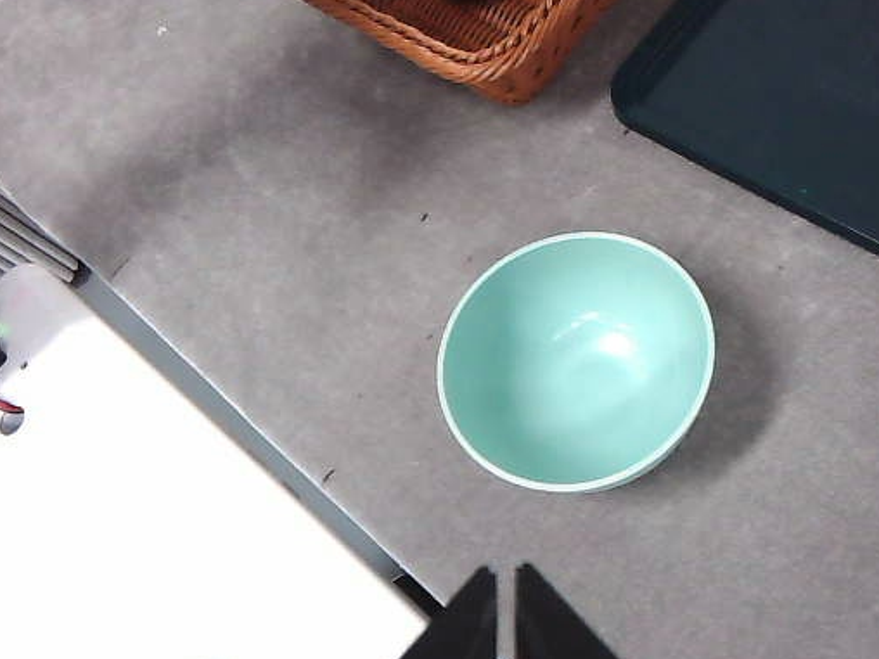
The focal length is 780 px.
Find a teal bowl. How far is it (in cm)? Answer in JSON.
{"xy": [580, 360], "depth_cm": 38.2}
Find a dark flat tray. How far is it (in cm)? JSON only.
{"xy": [876, 111], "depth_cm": 38.4}
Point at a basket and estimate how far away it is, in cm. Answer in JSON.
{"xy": [473, 30], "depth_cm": 47.7}
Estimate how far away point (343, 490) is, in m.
0.40
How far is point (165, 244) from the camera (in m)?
0.50
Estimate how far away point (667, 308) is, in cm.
34.6
